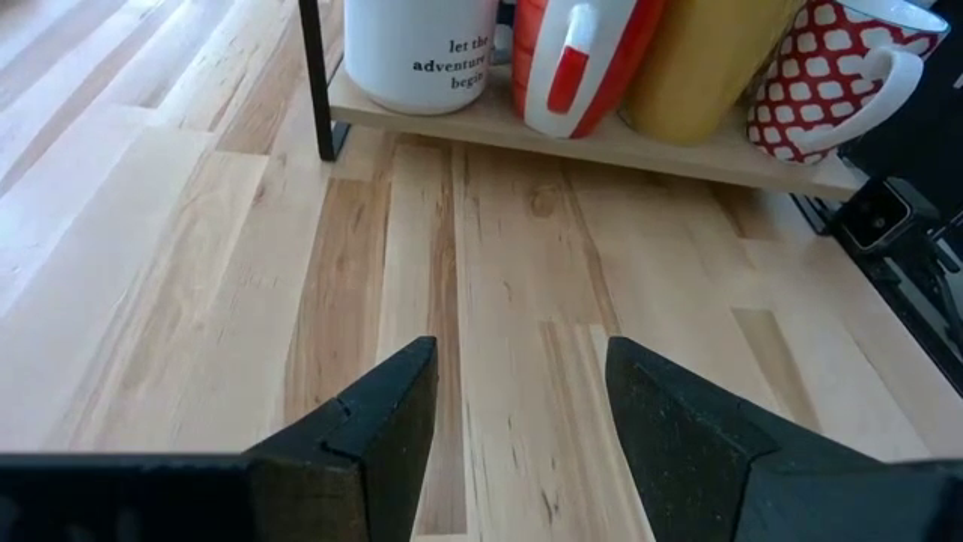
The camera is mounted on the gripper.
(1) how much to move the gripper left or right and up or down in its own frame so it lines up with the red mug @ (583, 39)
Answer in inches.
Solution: 1.7 to the right / 3.4 up
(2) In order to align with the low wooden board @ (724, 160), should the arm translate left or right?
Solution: right
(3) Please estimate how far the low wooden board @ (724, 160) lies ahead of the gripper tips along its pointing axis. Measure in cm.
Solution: 27.6
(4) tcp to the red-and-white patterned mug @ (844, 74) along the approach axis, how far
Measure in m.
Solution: 0.242
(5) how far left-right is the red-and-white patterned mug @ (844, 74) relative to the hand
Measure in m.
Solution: 0.222 to the right
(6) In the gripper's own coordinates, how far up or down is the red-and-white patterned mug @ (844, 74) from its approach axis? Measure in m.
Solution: 0.071 up
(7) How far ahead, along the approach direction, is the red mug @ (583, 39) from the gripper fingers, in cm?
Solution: 20.5
